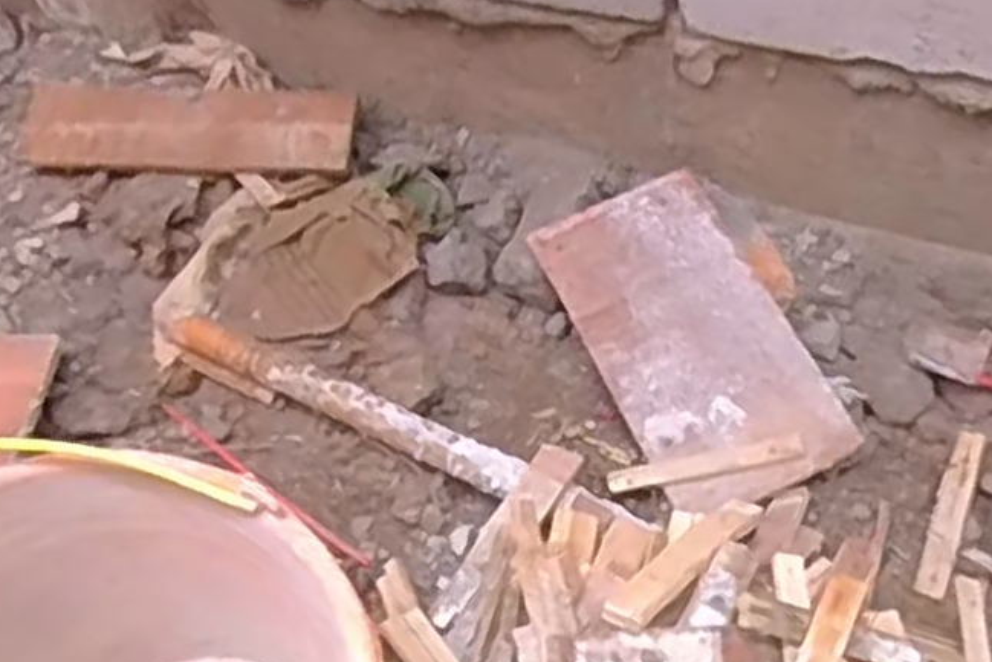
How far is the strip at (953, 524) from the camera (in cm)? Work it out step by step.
Endpoints: (972, 431), (927, 598)
Physical size: about 13.7 cm
Size in pixels = sqrt((972 - 927)^2 + (598 - 431)^2) = 173 px
Focal length: about 1190 px
Depth = focal length * physical size / size in pixels = 1190 * 13.7 / 173 = 94.2 cm
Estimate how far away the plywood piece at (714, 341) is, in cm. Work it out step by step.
Endpoints: (624, 192), (786, 488)
Physical size: about 28.6 cm
Size in pixels = sqrt((786 - 624)^2 + (488 - 192)^2) = 337 px
Depth = focal length * physical size / size in pixels = 1190 * 28.6 / 337 = 101.0 cm
